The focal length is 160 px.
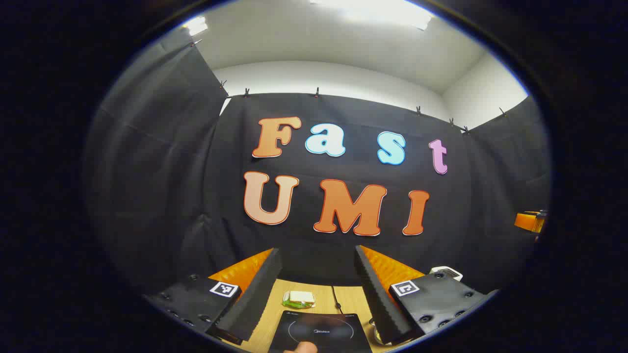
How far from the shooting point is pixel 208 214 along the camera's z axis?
2.447 feet

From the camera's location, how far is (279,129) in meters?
0.947

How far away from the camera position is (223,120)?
951 millimetres

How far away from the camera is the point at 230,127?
943 mm

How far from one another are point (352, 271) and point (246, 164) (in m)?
0.925

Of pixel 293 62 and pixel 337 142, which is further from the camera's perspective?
pixel 293 62

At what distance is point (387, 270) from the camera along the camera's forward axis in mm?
96

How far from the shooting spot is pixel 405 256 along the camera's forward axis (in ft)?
2.099

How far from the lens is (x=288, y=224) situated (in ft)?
2.528

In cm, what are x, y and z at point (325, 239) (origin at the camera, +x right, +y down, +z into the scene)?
(6.2, 35.5, 73.8)

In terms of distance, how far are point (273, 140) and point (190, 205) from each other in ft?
2.179

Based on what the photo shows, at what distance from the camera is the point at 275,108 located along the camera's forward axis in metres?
0.990

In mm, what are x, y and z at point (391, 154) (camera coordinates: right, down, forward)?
(447, -151, 805)

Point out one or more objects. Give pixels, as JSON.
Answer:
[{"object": "black cable", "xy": [337, 304]}, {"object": "black induction cooktop", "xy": [319, 332]}]

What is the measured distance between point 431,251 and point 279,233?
87.3 cm

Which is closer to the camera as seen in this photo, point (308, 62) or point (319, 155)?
point (319, 155)

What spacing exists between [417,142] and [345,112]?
516mm

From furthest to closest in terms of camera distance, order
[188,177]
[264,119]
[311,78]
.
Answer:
[311,78] → [264,119] → [188,177]
